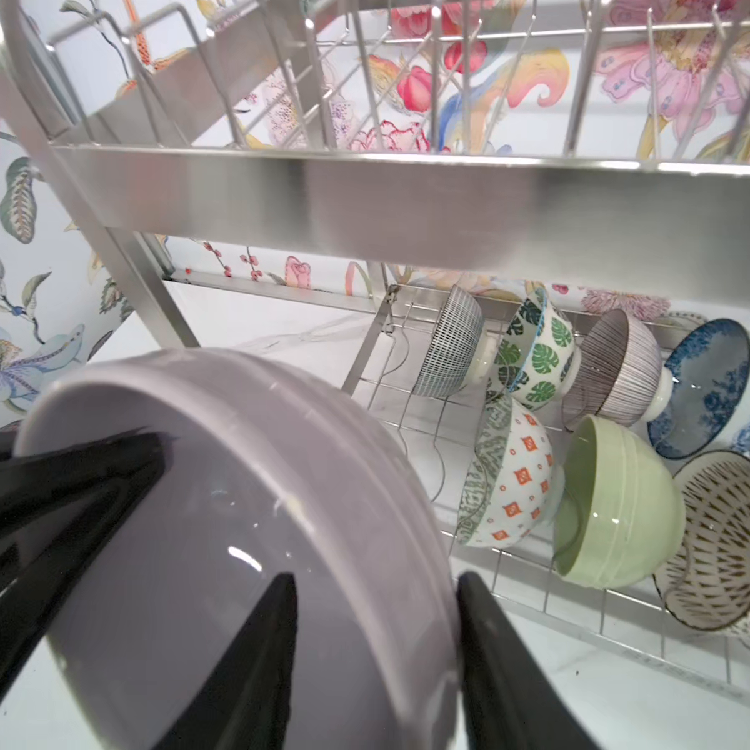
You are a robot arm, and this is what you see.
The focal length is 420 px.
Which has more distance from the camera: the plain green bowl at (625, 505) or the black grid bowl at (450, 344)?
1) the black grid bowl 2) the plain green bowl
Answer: 1) the black grid bowl
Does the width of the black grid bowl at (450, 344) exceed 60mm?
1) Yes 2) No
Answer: 2) No
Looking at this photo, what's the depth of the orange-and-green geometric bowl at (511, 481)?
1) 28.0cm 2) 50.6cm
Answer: 1) 28.0cm
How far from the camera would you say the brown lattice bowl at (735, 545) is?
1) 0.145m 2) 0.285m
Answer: 2) 0.285m
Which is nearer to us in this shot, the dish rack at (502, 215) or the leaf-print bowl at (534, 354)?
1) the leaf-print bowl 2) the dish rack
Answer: 2) the dish rack
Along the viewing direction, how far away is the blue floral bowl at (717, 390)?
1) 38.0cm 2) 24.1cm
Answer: 1) 38.0cm
